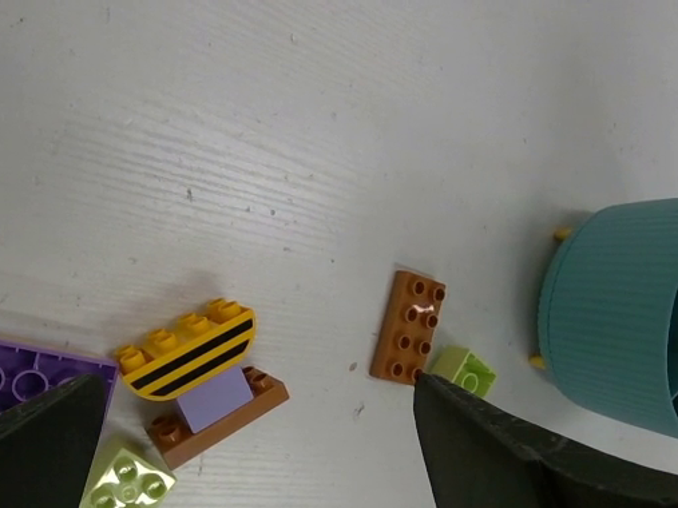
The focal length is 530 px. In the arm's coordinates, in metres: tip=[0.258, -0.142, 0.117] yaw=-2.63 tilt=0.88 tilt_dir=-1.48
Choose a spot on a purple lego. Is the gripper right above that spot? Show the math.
Purple lego: pixel (225, 393)
Where the gripper would land: (178, 350)
Offset right in the image ≈ 0.020 m
Offset up in the image ≈ -0.021 m
Image right, in the arm's axes = (cos(yaw), sin(yaw)) = (cos(-2.63), sin(-2.63)) = (-0.872, -0.490)
Image up, in the arm's axes = (-sin(yaw), cos(yaw)) = (0.490, -0.872)
Move = offset right * image right + offset up * image up = 0.020 * (-0.872, -0.490) + (-0.021) * (0.490, -0.872) = (-0.028, 0.009) m
Target = tip + move = (0.258, -0.142) + (-0.028, 0.009) = (0.230, -0.133) m
Distance to move = sqrt((-0.028)^2 + 0.009^2) = 0.029 m
Lined up (within 0.02 m)? 0.029 >= 0.02, so no
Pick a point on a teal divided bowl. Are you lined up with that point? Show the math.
Teal divided bowl: pixel (621, 288)
Where the gripper would land: (178, 350)
Offset right in the image ≈ 0.237 m
Offset up in the image ≈ 0.023 m
Image right, in the arm's axes = (cos(yaw), sin(yaw)) = (cos(-2.63), sin(-2.63)) = (-0.872, -0.490)
Image up, in the arm's axes = (-sin(yaw), cos(yaw)) = (0.490, -0.872)
Move = offset right * image right + offset up * image up = 0.237 * (-0.872, -0.490) + 0.023 * (0.490, -0.872) = (-0.195, -0.136) m
Target = tip + move = (0.258, -0.142) + (-0.195, -0.136) = (0.063, -0.278) m
Distance to move = sqrt((-0.195)^2 + (-0.136)^2) = 0.238 m
Lined up (within 0.02 m)? 0.238 >= 0.02, so no
